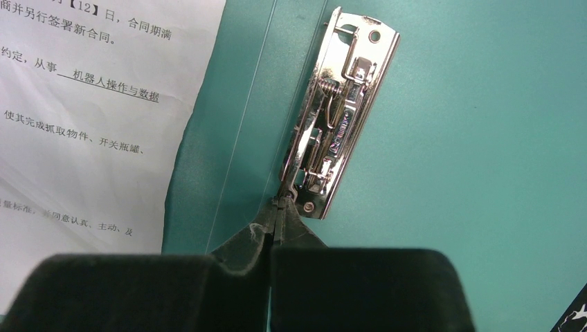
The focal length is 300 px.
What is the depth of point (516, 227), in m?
0.182
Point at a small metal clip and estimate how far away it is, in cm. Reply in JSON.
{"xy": [359, 41], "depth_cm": 13.3}
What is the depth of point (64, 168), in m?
0.136
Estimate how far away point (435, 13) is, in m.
0.133
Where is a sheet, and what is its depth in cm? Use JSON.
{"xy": [104, 59], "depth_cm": 12.3}
